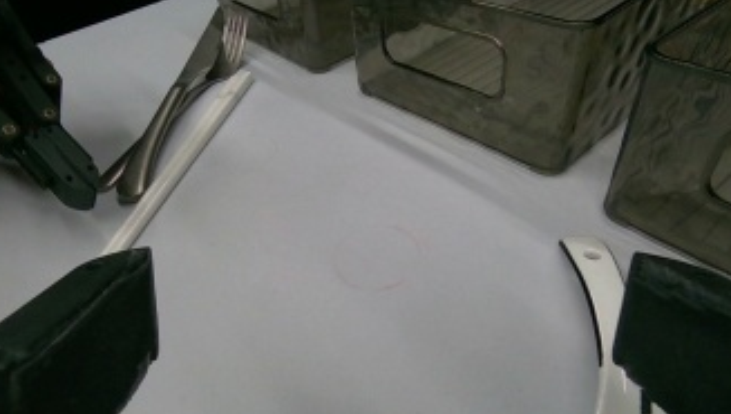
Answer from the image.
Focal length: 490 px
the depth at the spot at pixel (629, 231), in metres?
0.217 metres.
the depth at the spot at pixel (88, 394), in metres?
0.060 metres.
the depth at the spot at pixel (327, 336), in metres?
0.192 metres.
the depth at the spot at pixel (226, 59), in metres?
0.387 metres.
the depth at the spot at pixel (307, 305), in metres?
0.205 metres.
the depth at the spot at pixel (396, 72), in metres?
0.294 metres.
